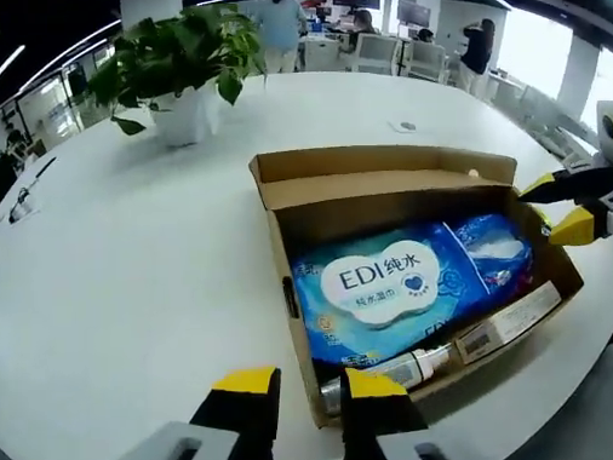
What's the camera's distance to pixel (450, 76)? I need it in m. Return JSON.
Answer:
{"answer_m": 2.552}
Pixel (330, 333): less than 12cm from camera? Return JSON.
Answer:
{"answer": false}
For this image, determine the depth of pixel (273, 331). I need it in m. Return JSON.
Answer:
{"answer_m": 0.217}
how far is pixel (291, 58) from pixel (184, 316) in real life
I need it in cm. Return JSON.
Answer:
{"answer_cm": 280.6}
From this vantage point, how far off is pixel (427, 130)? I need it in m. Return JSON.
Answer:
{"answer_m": 0.524}
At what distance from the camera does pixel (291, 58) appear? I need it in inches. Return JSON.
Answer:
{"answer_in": 89.5}
